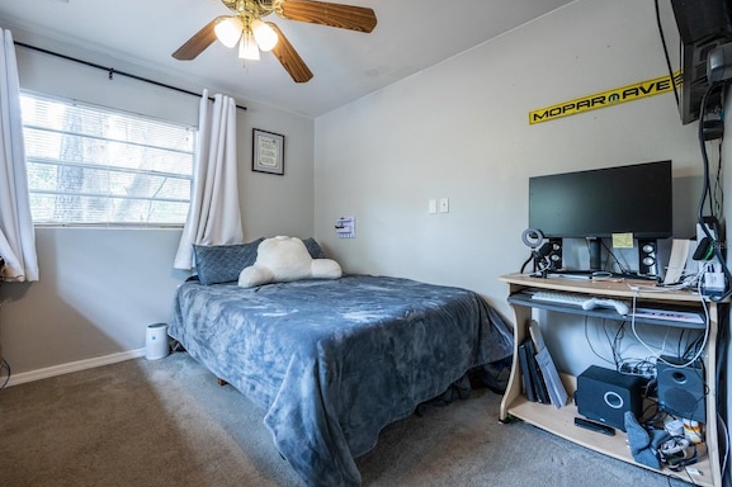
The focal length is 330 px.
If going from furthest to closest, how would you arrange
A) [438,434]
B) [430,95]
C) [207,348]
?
1. [430,95]
2. [207,348]
3. [438,434]

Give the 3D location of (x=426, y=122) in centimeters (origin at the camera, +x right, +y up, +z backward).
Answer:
(51, 103, -279)

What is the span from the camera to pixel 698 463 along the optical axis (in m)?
1.38

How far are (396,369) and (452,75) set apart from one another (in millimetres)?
2270

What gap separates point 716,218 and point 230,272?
2.95 metres

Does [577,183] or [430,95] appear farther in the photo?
[430,95]

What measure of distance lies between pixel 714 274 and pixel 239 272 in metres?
2.83

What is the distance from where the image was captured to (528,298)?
1735 mm

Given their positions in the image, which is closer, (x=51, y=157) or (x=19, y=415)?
(x=19, y=415)

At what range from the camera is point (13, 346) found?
6.86ft

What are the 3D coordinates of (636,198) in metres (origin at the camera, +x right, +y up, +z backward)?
(1.35, 0.23, -1.71)

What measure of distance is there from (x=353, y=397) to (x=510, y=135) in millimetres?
2005

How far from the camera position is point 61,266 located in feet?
7.46

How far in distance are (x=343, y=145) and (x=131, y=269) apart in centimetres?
232

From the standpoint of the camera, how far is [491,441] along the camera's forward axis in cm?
165

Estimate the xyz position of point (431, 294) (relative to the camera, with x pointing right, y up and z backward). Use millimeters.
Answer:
(426, -337, -2160)

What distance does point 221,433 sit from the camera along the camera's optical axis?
1.65 metres

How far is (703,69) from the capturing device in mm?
1258

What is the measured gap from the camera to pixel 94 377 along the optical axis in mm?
2228

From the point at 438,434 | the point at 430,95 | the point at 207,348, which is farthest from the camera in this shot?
the point at 430,95

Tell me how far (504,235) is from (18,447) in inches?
116

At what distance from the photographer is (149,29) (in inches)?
86.1

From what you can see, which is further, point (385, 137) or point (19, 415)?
point (385, 137)
